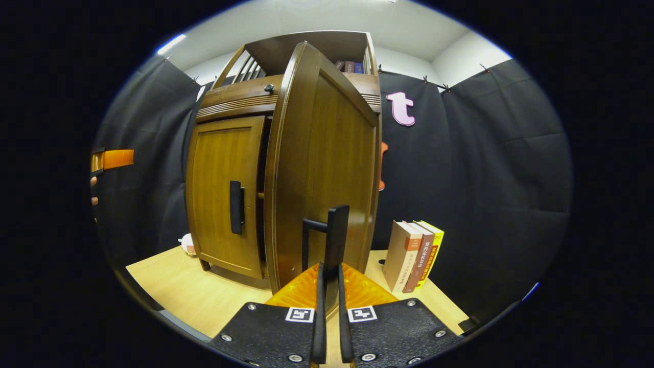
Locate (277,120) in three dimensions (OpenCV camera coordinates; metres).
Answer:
(-0.042, -0.064, 0.121)

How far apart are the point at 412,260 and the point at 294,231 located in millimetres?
320

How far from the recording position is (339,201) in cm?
20.0

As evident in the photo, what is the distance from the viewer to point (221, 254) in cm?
31.1

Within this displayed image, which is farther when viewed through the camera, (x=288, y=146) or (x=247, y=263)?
(x=247, y=263)

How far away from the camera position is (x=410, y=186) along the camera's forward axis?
2.449ft

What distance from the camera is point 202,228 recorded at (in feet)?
1.035

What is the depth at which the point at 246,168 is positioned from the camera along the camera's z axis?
0.932 feet

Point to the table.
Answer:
(204, 296)

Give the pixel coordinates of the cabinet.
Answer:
[265, 168]

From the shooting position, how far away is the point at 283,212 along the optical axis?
0.129m

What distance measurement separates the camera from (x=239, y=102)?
11.15 inches

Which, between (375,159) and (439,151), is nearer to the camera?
(375,159)

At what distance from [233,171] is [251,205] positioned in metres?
0.087

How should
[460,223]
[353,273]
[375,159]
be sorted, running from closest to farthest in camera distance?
[353,273] < [375,159] < [460,223]

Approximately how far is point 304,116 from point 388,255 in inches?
19.28

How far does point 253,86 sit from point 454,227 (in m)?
1.120

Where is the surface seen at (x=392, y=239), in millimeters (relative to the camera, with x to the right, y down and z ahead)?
(193, 178, 442)

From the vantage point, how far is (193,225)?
1.046ft
